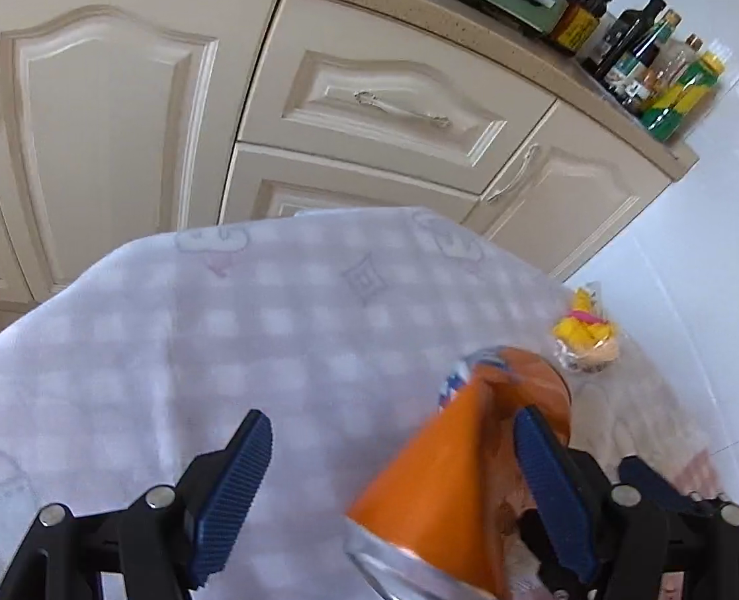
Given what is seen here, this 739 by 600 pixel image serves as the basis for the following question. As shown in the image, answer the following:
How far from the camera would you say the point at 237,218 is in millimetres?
606

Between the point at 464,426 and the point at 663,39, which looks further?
the point at 663,39

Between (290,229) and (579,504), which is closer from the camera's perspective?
(579,504)

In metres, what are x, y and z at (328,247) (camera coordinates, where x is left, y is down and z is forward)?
(0.020, -0.026, 0.200)

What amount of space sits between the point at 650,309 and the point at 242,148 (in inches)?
32.71

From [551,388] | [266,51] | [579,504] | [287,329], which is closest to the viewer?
[579,504]

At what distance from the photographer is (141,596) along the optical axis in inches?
1.80

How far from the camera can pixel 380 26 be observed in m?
0.387

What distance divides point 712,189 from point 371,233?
79.9 centimetres

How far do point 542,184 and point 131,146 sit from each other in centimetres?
65.0

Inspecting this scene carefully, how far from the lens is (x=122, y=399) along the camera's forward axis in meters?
0.122

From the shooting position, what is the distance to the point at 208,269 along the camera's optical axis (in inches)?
6.54

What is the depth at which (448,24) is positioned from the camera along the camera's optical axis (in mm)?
386

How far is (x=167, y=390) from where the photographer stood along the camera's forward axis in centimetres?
13.1

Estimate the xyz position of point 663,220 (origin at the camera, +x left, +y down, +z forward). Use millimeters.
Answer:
(-627, -176, 695)

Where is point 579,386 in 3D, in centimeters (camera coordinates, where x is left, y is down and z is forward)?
(-12.5, 5.2, 21.7)

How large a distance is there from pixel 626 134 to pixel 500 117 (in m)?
0.256

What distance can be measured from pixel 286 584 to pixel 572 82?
2.049 feet

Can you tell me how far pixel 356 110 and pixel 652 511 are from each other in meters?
0.517

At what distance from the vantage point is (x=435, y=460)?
0.345ft

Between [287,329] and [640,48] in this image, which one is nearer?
[287,329]

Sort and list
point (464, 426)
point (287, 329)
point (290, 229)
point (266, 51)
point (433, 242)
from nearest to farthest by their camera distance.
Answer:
point (464, 426) < point (287, 329) < point (290, 229) < point (433, 242) < point (266, 51)

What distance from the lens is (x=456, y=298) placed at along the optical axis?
0.217 metres
